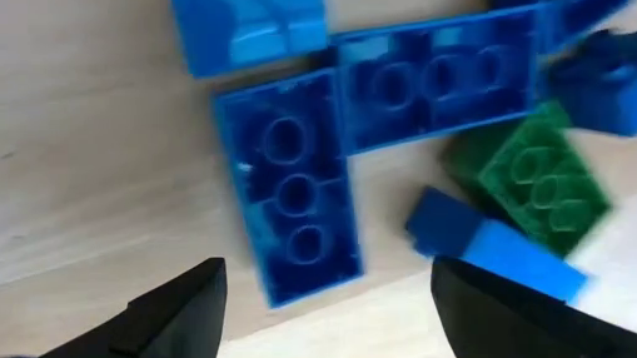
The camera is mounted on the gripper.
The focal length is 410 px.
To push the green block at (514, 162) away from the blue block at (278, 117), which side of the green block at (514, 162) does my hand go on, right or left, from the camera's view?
Left
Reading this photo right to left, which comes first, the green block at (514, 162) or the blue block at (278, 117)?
The green block
